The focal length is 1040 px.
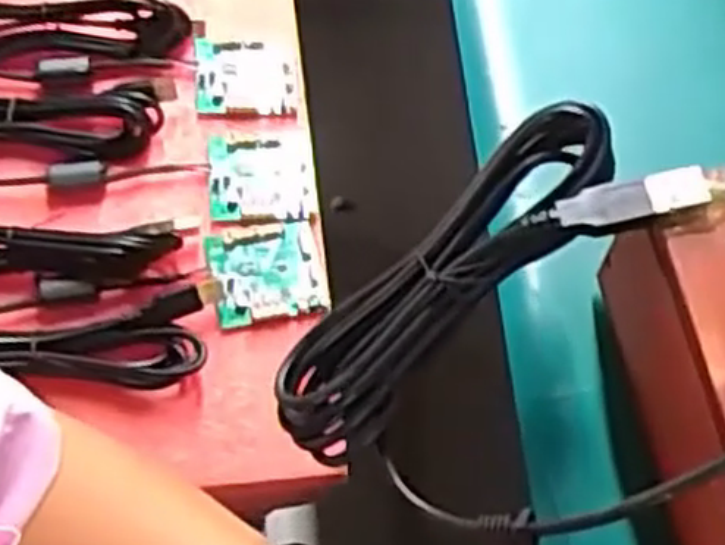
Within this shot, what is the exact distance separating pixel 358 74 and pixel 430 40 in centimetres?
10.5

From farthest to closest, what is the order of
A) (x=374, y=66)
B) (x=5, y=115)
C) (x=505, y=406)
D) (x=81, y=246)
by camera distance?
1. (x=374, y=66)
2. (x=5, y=115)
3. (x=81, y=246)
4. (x=505, y=406)

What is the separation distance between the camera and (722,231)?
331 mm

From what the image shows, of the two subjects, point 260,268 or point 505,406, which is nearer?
point 505,406

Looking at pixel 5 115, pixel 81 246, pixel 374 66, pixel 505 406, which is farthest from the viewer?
pixel 374 66

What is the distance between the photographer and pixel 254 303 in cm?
57.6

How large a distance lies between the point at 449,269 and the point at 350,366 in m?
0.045

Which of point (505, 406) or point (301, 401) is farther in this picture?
point (505, 406)

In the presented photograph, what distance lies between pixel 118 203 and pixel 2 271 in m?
0.075

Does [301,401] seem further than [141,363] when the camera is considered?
No

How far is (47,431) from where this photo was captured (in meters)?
0.386

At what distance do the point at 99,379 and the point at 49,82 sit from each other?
19.3 centimetres

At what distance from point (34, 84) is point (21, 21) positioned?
40 mm

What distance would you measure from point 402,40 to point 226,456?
921mm

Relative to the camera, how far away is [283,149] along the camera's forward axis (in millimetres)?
626

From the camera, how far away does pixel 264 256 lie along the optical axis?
59.1 centimetres

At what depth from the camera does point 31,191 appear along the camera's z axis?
603 mm

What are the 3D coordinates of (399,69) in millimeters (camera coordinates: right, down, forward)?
(49, -263, 1369)

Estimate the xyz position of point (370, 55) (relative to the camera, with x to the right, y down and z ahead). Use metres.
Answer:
(0.011, -0.284, 1.384)

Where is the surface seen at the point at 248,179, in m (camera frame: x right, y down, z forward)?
(-0.065, -0.053, 0.613)

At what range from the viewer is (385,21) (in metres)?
1.376

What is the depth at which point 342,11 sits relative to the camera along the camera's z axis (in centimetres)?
139.4

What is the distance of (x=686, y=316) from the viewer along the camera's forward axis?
31.8 centimetres
